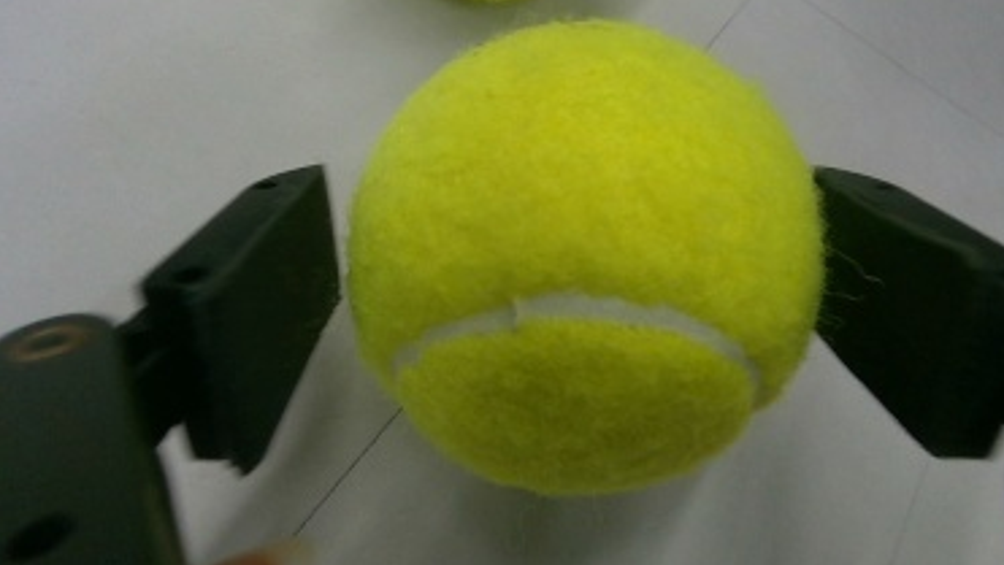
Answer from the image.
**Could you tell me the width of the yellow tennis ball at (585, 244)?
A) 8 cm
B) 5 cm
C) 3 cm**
B

